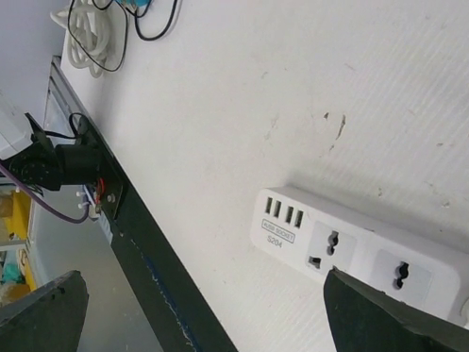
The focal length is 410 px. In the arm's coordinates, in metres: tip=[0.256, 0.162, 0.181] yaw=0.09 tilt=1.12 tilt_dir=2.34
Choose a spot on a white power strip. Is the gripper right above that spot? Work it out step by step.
White power strip: at (366, 259)
Going straight down, the gripper lands at: (398, 245)
Gap right in the image ~ -0.019 m
Gap up in the image ~ -0.010 m
Image right, in the arm's axes = (cos(yaw), sin(yaw)) = (cos(0.09), sin(0.09)) = (0.996, 0.090)
Image up, in the arm's axes = (-sin(yaw), cos(yaw)) = (-0.090, 0.996)
Move = gap right * image right + gap up * image up = -0.019 * (0.996, 0.090) + (-0.010) * (-0.090, 0.996) = (-0.018, -0.012) m
New position = tip + move = (0.256, 0.162) + (-0.018, -0.012) = (0.238, 0.150) m
Distance to move = sqrt((-0.018)**2 + (-0.012)**2) = 0.022 m
Lined up (within 0.02 m)? 0.022 >= 0.02, so no
